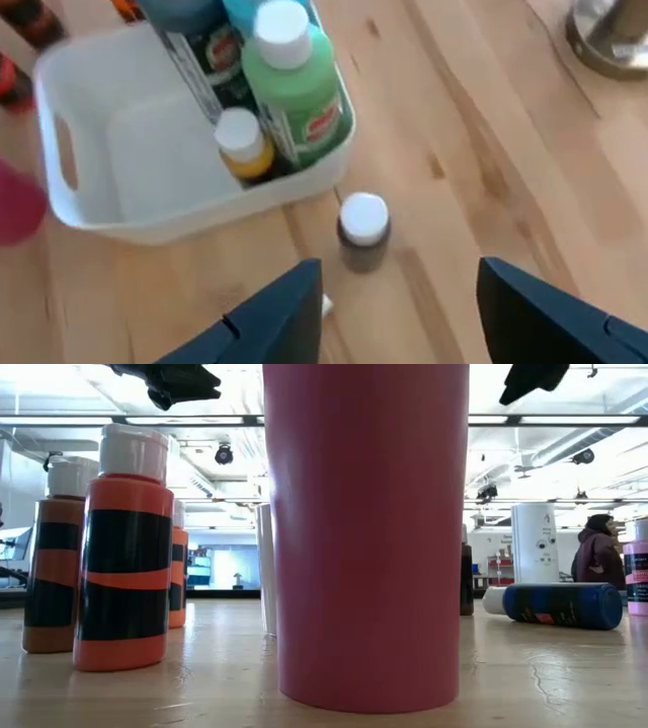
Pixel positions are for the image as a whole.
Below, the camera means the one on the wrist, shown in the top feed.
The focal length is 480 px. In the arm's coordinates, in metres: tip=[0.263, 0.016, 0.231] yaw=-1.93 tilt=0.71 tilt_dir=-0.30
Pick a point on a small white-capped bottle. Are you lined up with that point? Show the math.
Small white-capped bottle: pixel (366, 220)
Spot straight below the gripper: (399, 345)
Offset right in the picture ≈ -0.019 m
Offset up in the picture ≈ 0.061 m
Picture right, in the arm's axes = (cos(yaw), sin(yaw)) = (cos(-1.93), sin(-1.93)) = (-0.352, -0.936)
Picture up, in the arm's axes = (-sin(yaw), cos(yaw)) = (0.936, -0.352)
Move = offset right · picture right + offset up · picture up = -0.019 · (-0.352, -0.936) + 0.061 · (0.936, -0.352) = (0.064, -0.004) m
New position = tip + move = (0.263, 0.016) + (0.064, -0.004) = (0.327, 0.012) m
Distance to move = √(0.064² + (-0.004)²) = 0.064 m
Lined up (within 0.02 m)? 0.064 ≥ 0.02, so no
